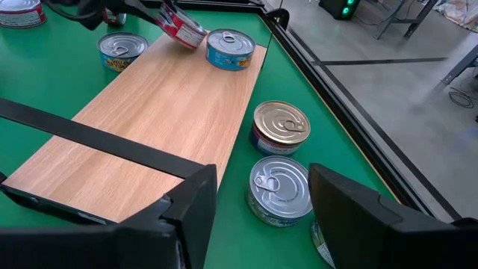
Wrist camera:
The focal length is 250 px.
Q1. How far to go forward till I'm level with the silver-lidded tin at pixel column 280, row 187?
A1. 16.6cm

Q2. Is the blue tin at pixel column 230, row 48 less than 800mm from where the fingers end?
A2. yes

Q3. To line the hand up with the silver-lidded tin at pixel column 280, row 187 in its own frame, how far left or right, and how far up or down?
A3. 4.3cm right / 11.1cm down

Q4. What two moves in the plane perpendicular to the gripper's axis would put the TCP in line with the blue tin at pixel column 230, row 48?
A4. 2.2cm left / 4.8cm up

